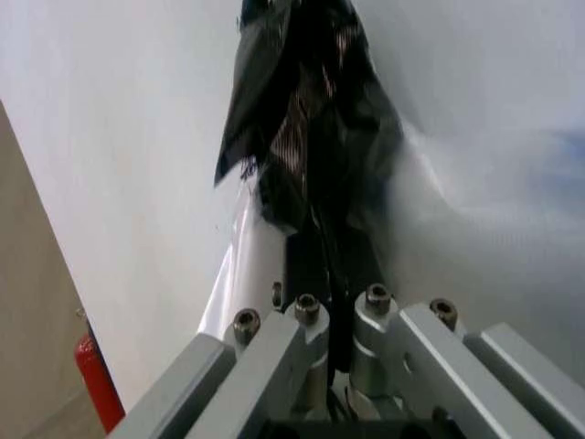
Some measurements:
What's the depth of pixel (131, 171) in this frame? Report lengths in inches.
12.6

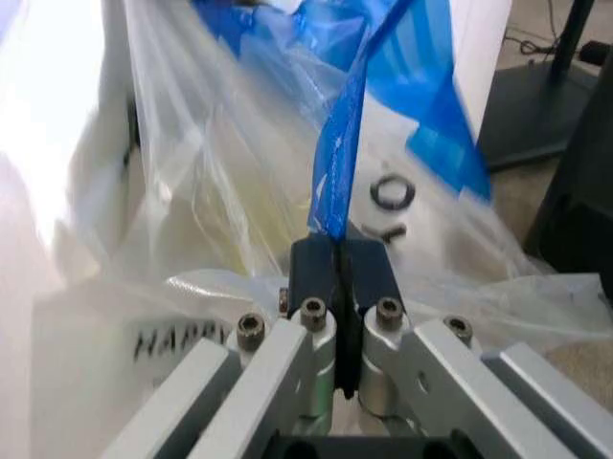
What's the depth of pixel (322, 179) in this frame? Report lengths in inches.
5.2

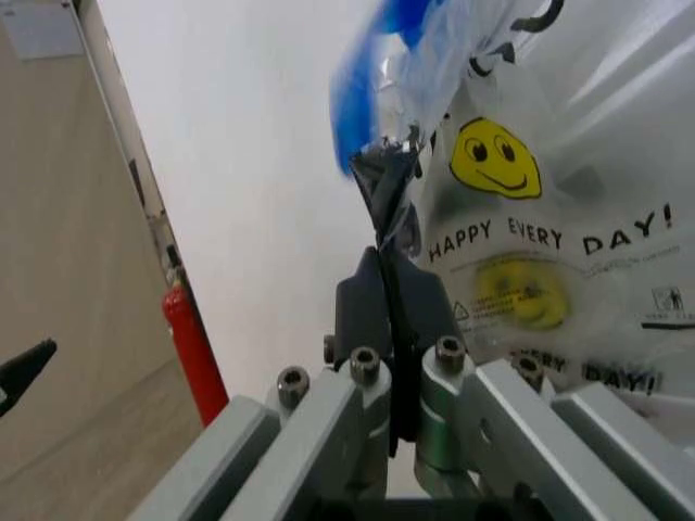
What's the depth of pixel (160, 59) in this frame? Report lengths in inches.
27.6

